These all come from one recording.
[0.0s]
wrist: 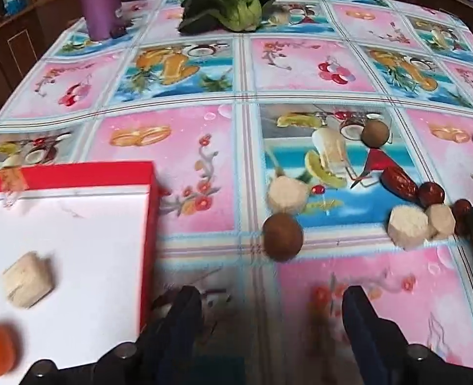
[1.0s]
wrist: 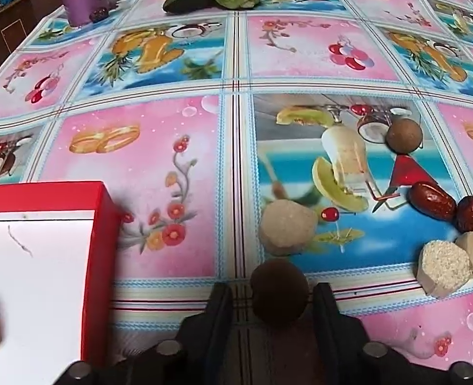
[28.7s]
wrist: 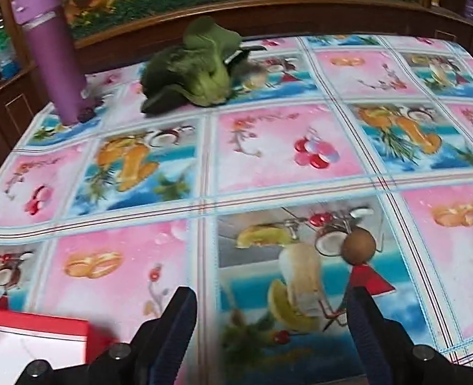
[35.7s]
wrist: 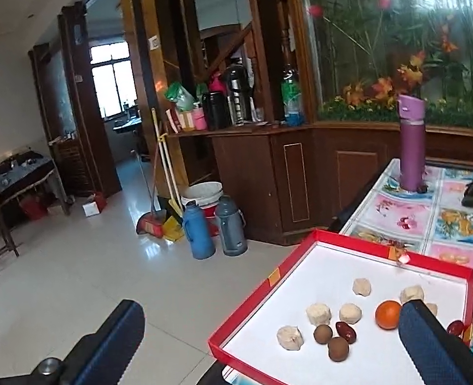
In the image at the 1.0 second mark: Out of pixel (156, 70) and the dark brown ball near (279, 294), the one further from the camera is pixel (156, 70).
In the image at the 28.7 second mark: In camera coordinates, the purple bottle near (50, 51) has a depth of 12.0 in.
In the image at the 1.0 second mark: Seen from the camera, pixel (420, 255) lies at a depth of 4.6 in.
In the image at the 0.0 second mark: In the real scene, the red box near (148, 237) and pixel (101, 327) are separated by 2.2 in, point to point.
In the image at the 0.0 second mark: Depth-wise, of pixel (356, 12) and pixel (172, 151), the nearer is pixel (172, 151).
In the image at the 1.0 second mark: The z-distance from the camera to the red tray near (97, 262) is 4.4 in.
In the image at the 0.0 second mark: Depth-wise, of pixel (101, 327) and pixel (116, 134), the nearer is pixel (101, 327).
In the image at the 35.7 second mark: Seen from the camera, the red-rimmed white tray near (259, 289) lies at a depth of 13.9 in.
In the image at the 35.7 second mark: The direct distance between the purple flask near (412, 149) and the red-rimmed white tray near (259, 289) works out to 18.3 in.
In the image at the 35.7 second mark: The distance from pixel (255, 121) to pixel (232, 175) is 14.0 in.
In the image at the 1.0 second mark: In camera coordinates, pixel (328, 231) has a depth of 5.3 in.
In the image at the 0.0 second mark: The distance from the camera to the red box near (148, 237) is 6.1 in.
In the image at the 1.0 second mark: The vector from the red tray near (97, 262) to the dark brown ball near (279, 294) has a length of 2.9 in.
